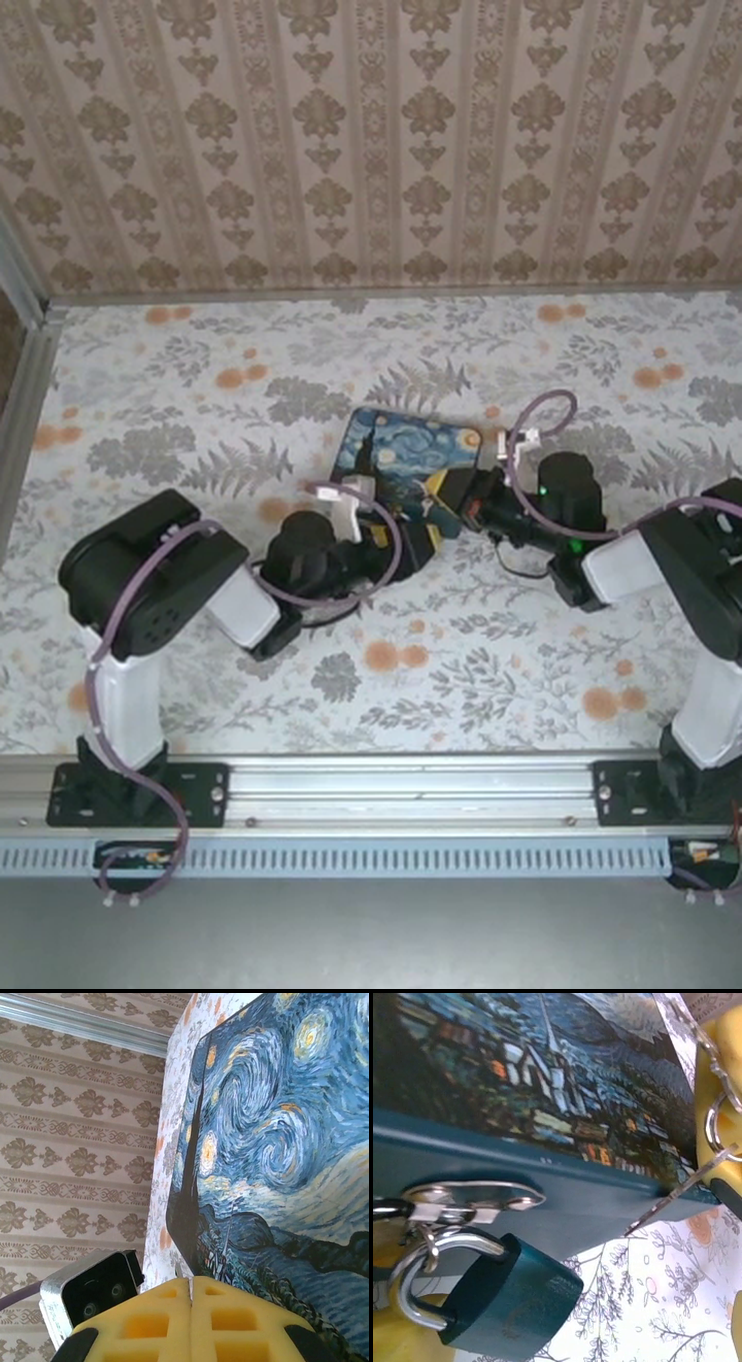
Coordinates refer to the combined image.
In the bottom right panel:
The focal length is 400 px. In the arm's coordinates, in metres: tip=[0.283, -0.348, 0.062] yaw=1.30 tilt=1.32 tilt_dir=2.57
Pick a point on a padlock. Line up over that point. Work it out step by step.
Padlock: pixel (506, 1301)
Going straight down, the gripper lands at: (475, 1351)
Error right in the picture ≈ -0.026 m (measured in the arm's xy plane; from this camera angle, the point appears right of the landing spot)
Error up in the picture ≈ -0.006 m (measured in the arm's xy plane; from this camera angle, the point appears above the landing spot)
Picture right, in the arm's axes = (cos(yaw), sin(yaw)) = (cos(1.30), sin(1.30)) = (0.267, 0.964)
Picture up, in the arm's axes = (-sin(yaw), cos(yaw)) = (-0.964, 0.267)
Move = error right × picture right + error up × picture up = -0.026 × (0.267, 0.964) + (-0.006) × (-0.964, 0.267) = (-0.001, -0.027) m
Target = tip + move = (0.283, -0.348) + (-0.001, -0.027) = (0.282, -0.375) m
Length of the move = √((-0.001)² + (-0.027)²) = 0.027 m
Already lined up (within 0.02 m)? 0.027 ≥ 0.02, so no
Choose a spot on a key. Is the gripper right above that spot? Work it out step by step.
Key: pixel (666, 1200)
Going straight down, the gripper lands at: (475, 1351)
Error right in the picture ≈ -0.006 m (measured in the arm's xy plane; from this camera angle, the point appears right of the landing spot)
Error up in the picture ≈ 0.015 m
Picture right, in the arm's axes = (cos(yaw), sin(yaw)) = (cos(1.30), sin(1.30)) = (0.267, 0.964)
Picture up, in the arm's axes = (-sin(yaw), cos(yaw)) = (-0.964, 0.267)
Move = error right × picture right + error up × picture up = -0.006 × (0.267, 0.964) + 0.015 × (-0.964, 0.267) = (-0.016, -0.002) m
Target = tip + move = (0.283, -0.348) + (-0.016, -0.002) = (0.267, -0.350) m
Length of the move = √((-0.016)² + (-0.002)²) = 0.016 m
Lined up (within 0.02 m)? 0.016 < 0.02, so yes
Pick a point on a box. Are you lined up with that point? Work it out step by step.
Box: pixel (460, 1038)
Going straight down, the gripper lands at: (475, 1351)
Error right in the picture ≈ -0.059 m
Error up in the picture ≈ 0.015 m
Picture right, in the arm's axes = (cos(yaw), sin(yaw)) = (cos(1.30), sin(1.30)) = (0.267, 0.964)
Picture up, in the arm's axes = (-sin(yaw), cos(yaw)) = (-0.964, 0.267)
Move = error right × picture right + error up × picture up = -0.059 × (0.267, 0.964) + 0.015 × (-0.964, 0.267) = (-0.030, -0.053) m
Target = tip + move = (0.283, -0.348) + (-0.030, -0.053) = (0.253, -0.401) m
Length of the move = √((-0.030)² + (-0.053)²) = 0.061 m
Lined up (within 0.02 m)? 0.061 ≥ 0.02, so no
